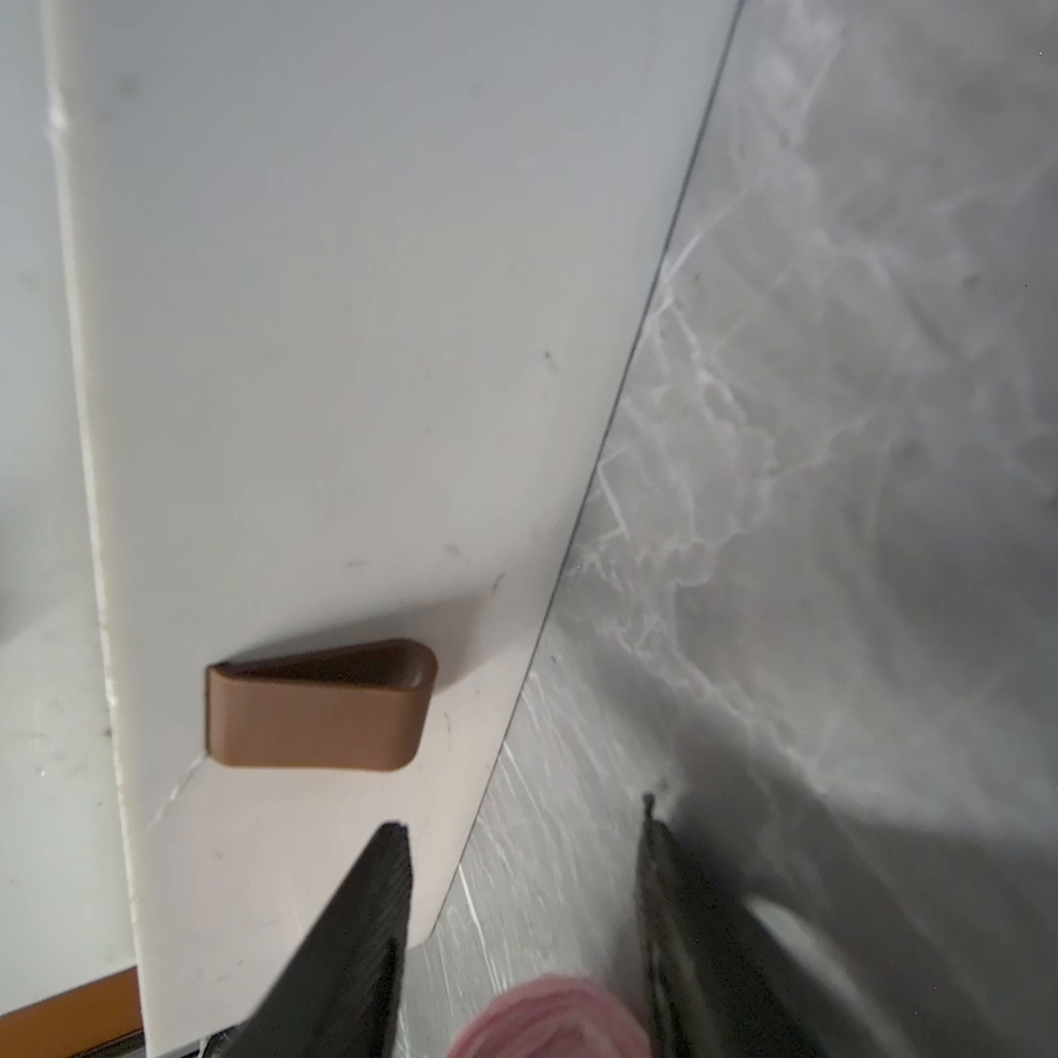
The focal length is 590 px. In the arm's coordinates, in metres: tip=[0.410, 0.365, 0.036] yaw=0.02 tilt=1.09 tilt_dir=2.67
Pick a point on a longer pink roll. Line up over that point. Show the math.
Longer pink roll: pixel (555, 1016)
Spot straight below the gripper: (623, 819)
Error right in the image ≈ -0.001 m
Error up in the image ≈ -0.029 m
Image right, in the arm's axes = (cos(yaw), sin(yaw)) = (cos(0.02), sin(0.02)) = (1.000, 0.020)
Image up, in the arm's axes = (-sin(yaw), cos(yaw)) = (-0.020, 1.000)
Move = error right × image right + error up × image up = -0.001 × (1.000, 0.020) + (-0.029) × (-0.020, 1.000) = (0.000, -0.029) m
New position = tip + move = (0.410, 0.365) + (0.000, -0.029) = (0.410, 0.336) m
Distance to move = √(0.000² + (-0.029)²) = 0.029 m
Lined up already (within 0.02 m)? 0.029 ≥ 0.02, so no
